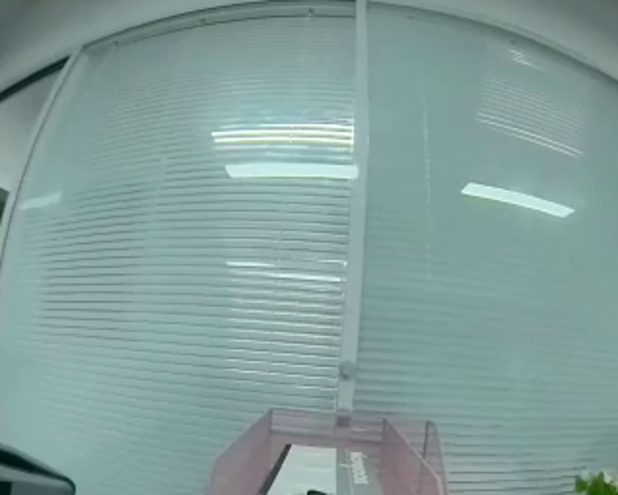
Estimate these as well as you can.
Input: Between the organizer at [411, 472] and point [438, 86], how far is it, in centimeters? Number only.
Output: 91.8
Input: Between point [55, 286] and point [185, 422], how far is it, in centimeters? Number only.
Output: 53.7
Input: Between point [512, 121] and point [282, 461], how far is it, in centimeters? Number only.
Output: 98.6
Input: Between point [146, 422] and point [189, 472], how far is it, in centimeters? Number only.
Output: 15.2
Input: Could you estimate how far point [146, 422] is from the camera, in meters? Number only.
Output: 0.525
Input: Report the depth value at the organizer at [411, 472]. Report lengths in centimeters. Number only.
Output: 27.1
